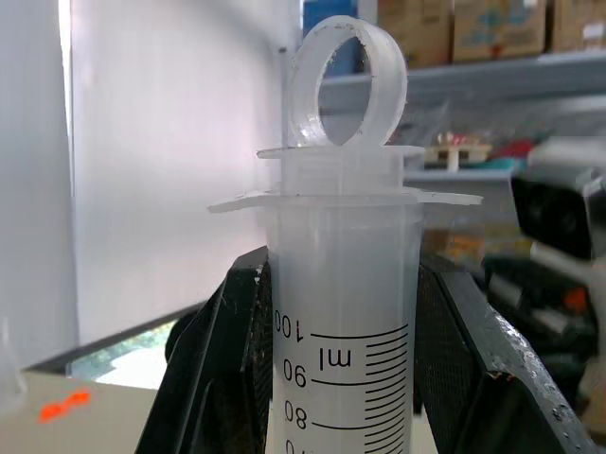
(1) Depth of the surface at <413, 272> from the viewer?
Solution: I'd estimate 8.5 centimeters.
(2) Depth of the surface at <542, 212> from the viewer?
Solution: I'd estimate 17.3 centimeters.
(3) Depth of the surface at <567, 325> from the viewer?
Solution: I'd estimate 16.1 centimeters.
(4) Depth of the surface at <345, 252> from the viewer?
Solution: I'd estimate 7.9 centimeters.
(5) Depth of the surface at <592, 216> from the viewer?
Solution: I'd estimate 15.1 centimeters.
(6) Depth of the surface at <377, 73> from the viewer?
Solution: I'd estimate 7.6 centimeters.
